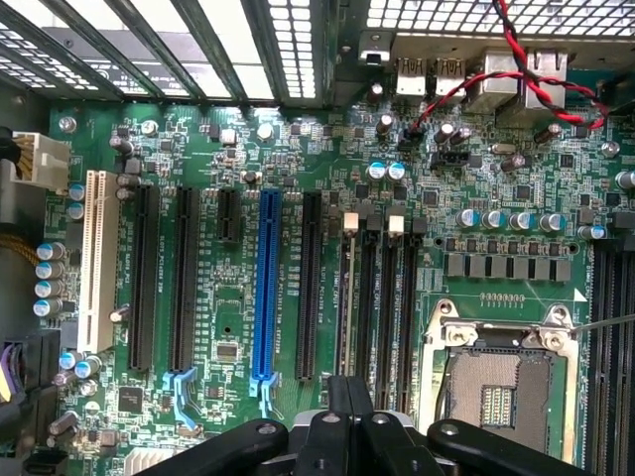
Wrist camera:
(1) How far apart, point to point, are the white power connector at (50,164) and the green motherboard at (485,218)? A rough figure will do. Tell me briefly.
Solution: Somewhere around 207 millimetres.
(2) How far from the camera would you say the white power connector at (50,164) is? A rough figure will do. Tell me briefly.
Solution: Roughly 179 millimetres.
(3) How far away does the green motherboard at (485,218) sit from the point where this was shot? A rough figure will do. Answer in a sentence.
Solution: The depth is 188 millimetres.
